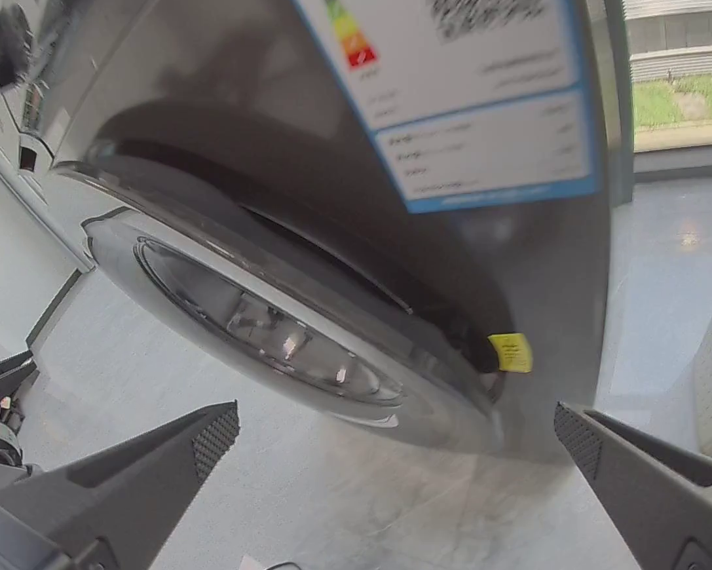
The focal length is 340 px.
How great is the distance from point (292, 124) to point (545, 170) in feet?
0.28

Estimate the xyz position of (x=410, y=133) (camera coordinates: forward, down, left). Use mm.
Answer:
(96, -46, -16)

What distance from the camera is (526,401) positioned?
10.03 inches

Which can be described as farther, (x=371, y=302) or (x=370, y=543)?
(x=370, y=543)

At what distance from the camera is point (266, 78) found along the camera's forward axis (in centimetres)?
9.7

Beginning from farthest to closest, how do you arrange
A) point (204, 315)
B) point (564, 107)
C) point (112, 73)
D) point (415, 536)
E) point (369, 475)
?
point (369, 475) > point (415, 536) > point (204, 315) > point (112, 73) > point (564, 107)

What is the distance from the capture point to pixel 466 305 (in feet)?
0.55

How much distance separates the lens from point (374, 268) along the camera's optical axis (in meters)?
0.16

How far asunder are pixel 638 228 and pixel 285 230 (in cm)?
87.8

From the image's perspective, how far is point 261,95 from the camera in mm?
104

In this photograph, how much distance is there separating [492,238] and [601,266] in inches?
1.75

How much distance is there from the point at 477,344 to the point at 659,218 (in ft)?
2.68

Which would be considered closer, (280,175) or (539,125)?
(539,125)

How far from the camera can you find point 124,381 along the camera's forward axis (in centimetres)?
138.8

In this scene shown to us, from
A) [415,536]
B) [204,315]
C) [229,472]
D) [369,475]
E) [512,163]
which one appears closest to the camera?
[512,163]

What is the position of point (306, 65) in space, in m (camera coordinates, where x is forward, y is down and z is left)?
(0.088, -0.064, 0.016)

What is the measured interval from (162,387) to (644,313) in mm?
1514

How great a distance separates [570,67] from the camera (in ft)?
0.20

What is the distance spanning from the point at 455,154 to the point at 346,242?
0.229 feet

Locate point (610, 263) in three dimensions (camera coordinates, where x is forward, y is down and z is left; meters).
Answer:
(0.108, -0.006, -0.095)

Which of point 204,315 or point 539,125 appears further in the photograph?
point 204,315

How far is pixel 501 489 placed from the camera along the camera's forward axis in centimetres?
52.9

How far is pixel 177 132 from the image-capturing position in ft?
0.45
